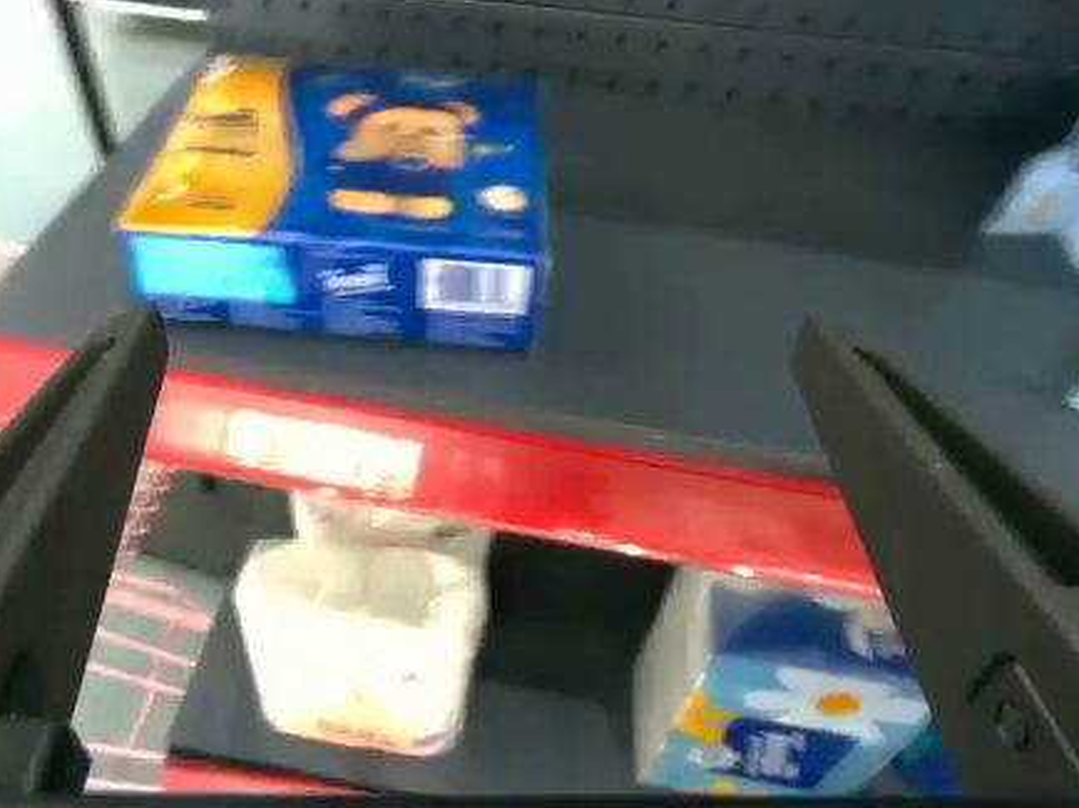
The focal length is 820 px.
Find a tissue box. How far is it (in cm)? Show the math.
Position in the image: (334, 212)
Edge pixels: (144, 182), (542, 217)
Size in the image = sqrt((542 - 144)^2 + (217 - 182)^2) = 400 px
True size: about 15.5 cm
Distance from the camera = focal length * true size / size in the image = 820 * 15.5 / 400 = 31.8 cm
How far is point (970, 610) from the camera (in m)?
0.085
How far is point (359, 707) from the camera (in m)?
0.568
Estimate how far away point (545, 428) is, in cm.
30.4
